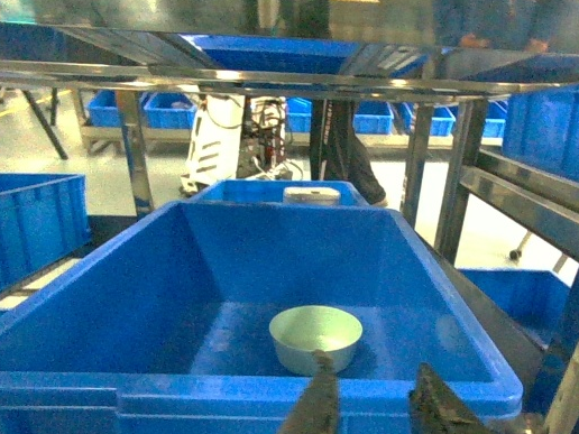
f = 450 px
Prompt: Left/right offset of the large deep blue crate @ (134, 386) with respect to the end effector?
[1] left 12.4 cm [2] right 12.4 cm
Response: 1

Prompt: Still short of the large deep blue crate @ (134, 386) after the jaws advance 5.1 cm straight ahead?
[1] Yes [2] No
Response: 1

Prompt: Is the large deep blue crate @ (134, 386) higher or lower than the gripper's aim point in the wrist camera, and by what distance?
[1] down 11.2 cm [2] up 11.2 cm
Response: 1

